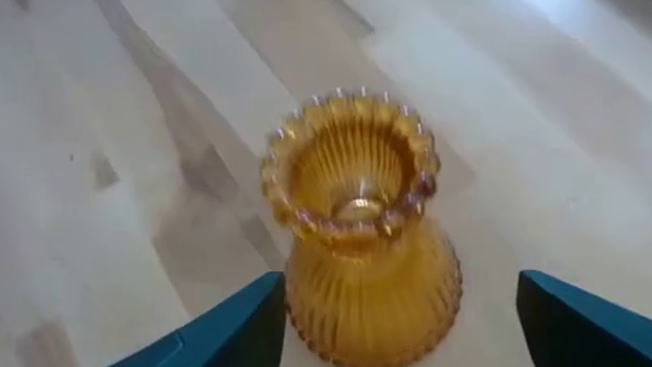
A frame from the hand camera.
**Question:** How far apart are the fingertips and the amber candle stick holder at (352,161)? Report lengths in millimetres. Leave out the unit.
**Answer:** 36

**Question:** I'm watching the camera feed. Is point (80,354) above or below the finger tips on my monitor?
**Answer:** below

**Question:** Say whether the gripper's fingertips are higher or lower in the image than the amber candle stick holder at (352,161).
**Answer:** lower

